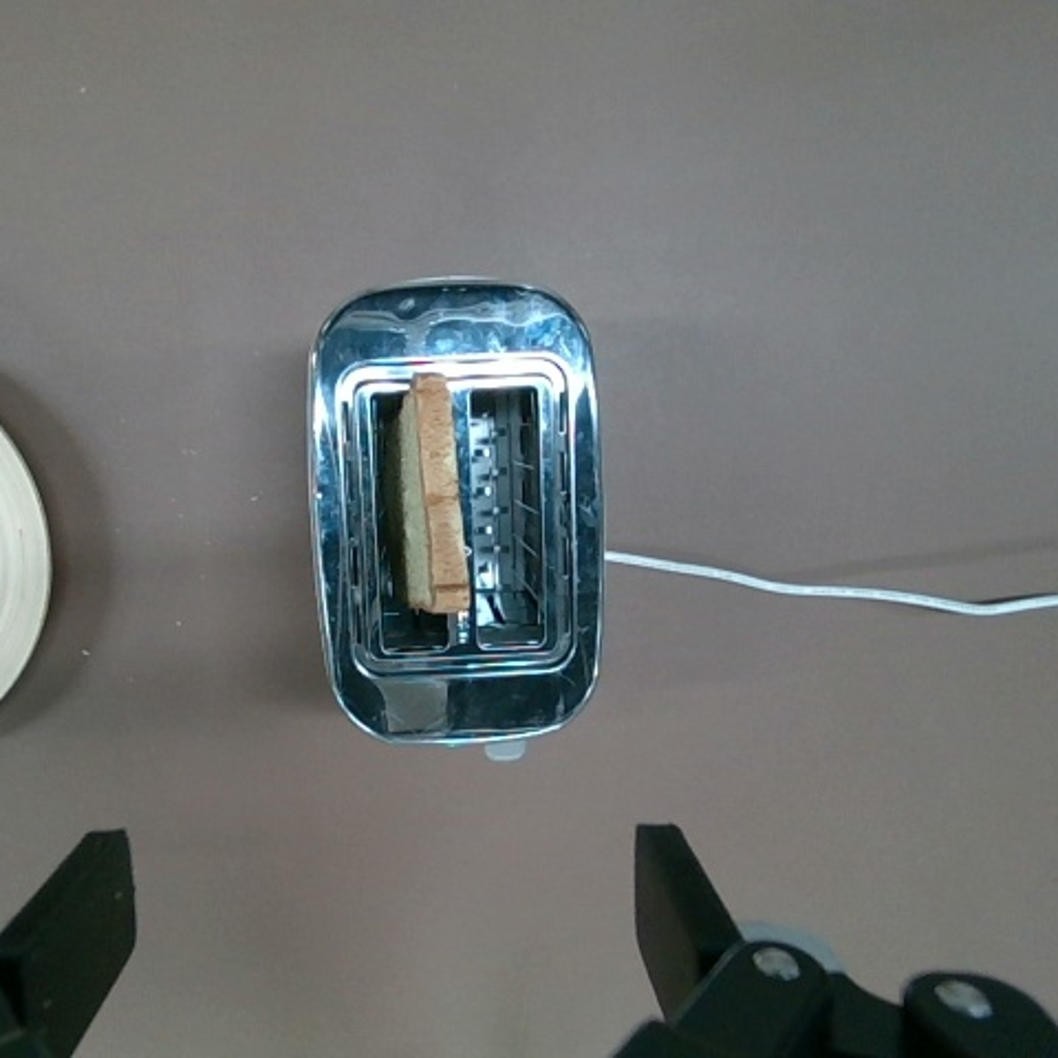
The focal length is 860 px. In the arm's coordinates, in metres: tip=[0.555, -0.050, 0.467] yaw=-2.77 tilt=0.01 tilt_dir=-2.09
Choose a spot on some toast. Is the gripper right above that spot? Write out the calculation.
Toast: at (433, 492)
Spot straight below the gripper: (410, 589)
Error right in the image ≈ 0.013 m
Error up in the image ≈ 0.052 m
Image right, in the arm's axes = (cos(yaw), sin(yaw)) = (cos(-2.77), sin(-2.77)) = (-0.932, -0.363)
Image up, in the arm's axes = (-sin(yaw), cos(yaw)) = (0.363, -0.932)
Move = error right × image right + error up × image up = 0.013 × (-0.932, -0.363) + 0.052 × (0.363, -0.932) = (0.007, -0.053) m
Goal = tip + move = (0.555, -0.050) + (0.007, -0.053) = (0.562, -0.103) m
Distance to move = √(0.007² + (-0.053)²) = 0.053 m
Lined up (within 0.02 m)? 0.053 ≥ 0.02, so no
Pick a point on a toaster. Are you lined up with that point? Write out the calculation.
Toaster: at (457, 702)
Spot straight below the gripper: (410, 589)
Error right in the image ≈ 0.024 m
Error up in the image ≈ -0.064 m
Image right, in the arm's axes = (cos(yaw), sin(yaw)) = (cos(-2.77), sin(-2.77)) = (-0.932, -0.363)
Image up, in the arm's axes = (-sin(yaw), cos(yaw)) = (0.363, -0.932)
Move = error right × image right + error up × image up = 0.024 × (-0.932, -0.363) + (-0.064) × (0.363, -0.932) = (-0.046, 0.051) m
Goal = tip + move = (0.555, -0.050) + (-0.046, 0.051) = (0.509, 0.001) m
Distance to move = √((-0.046)² + 0.051²) = 0.069 m
Lined up (within 0.02 m)? 0.069 ≥ 0.02, so no
